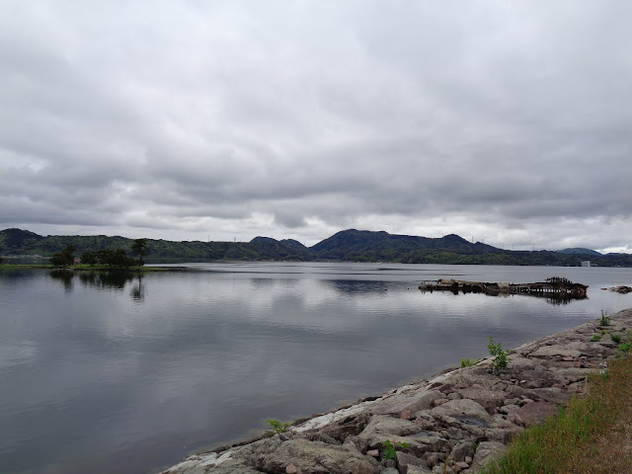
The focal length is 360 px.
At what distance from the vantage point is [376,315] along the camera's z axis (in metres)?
65.2

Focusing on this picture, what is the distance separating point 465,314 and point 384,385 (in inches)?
1883

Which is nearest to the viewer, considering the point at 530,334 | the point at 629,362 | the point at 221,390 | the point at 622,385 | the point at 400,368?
the point at 622,385

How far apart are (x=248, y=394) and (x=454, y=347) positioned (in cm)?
2700

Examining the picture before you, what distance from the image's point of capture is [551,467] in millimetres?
9203

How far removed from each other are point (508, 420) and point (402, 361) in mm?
21722

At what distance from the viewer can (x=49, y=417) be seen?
2253 centimetres

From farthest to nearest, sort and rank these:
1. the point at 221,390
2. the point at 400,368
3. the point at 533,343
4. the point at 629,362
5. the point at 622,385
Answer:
the point at 533,343 > the point at 400,368 > the point at 221,390 > the point at 629,362 > the point at 622,385

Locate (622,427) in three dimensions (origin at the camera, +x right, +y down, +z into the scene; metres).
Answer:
(9.86, 6.11, 11.68)

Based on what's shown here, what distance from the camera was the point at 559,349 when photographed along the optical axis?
1125 inches

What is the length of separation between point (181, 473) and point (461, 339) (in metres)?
41.4

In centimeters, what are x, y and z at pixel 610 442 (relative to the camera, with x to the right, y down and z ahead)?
(857, 599, 1057)

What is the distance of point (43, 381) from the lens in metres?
28.8

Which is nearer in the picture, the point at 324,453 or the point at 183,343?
the point at 324,453

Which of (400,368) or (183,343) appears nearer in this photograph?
(400,368)

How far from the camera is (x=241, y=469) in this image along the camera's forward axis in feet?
40.2

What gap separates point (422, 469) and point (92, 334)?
47982 millimetres

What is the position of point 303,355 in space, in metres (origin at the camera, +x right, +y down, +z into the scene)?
(-1.27, 12.20, 37.25)

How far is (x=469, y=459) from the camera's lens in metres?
11.7

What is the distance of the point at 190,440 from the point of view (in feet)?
64.7

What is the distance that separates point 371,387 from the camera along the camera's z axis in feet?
93.6

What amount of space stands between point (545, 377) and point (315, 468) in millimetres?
16594

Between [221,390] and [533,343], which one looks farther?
[533,343]
